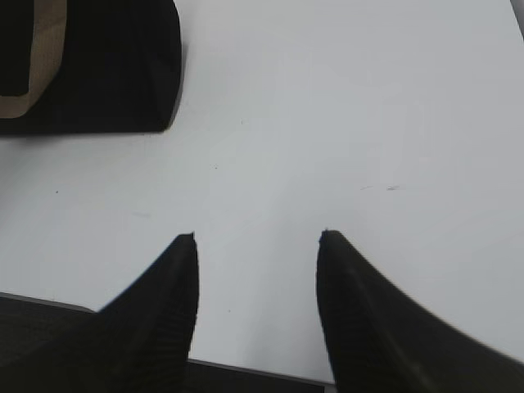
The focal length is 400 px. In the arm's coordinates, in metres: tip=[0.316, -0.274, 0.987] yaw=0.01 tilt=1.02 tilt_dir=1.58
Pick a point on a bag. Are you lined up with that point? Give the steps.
Bag: pixel (106, 66)
Spot straight below the gripper: (257, 376)
Offset right in the image ≈ -0.130 m
Offset up in the image ≈ 0.241 m
Image right, in the arm's axes = (cos(yaw), sin(yaw)) = (cos(0.01), sin(0.01)) = (1.000, 0.010)
Image up, in the arm's axes = (-sin(yaw), cos(yaw)) = (-0.010, 1.000)
Move = offset right * image right + offset up * image up = -0.130 * (1.000, 0.010) + 0.241 * (-0.010, 1.000) = (-0.132, 0.240) m
New position = tip + move = (0.316, -0.274) + (-0.132, 0.240) = (0.184, -0.034) m
Length of the move = sqrt((-0.132)^2 + 0.240^2) = 0.274 m
Lined up (within 0.02 m)? 0.274 >= 0.02, so no
